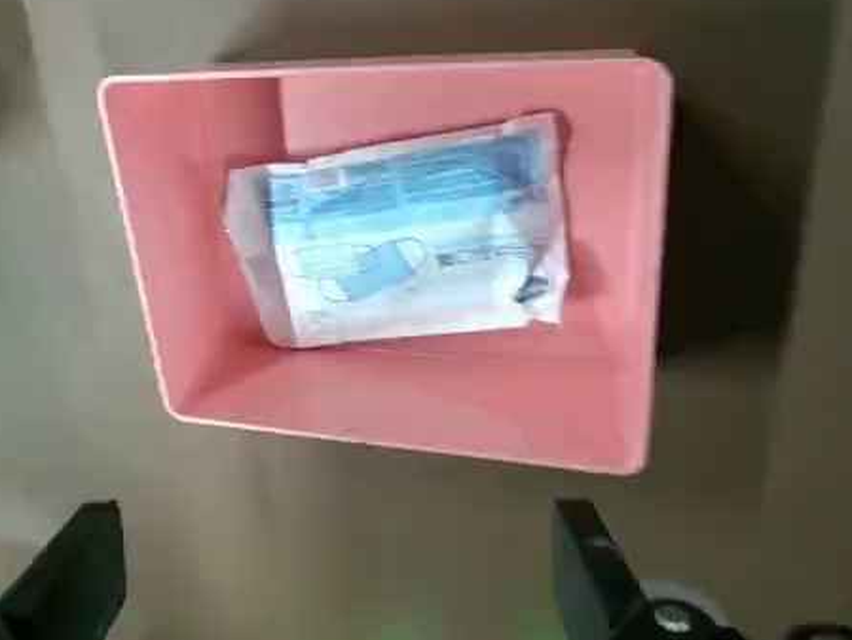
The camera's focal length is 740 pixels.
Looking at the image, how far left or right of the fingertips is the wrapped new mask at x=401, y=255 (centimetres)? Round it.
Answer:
right by 2 centimetres
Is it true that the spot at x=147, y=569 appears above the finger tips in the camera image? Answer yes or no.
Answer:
no
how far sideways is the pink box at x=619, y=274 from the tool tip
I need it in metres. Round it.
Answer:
right by 0.16 metres
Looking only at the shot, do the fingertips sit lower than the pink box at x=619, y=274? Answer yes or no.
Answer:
yes
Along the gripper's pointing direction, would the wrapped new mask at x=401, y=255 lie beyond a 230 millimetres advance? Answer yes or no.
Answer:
yes
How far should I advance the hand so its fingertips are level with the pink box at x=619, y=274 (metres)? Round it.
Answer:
0.33 metres
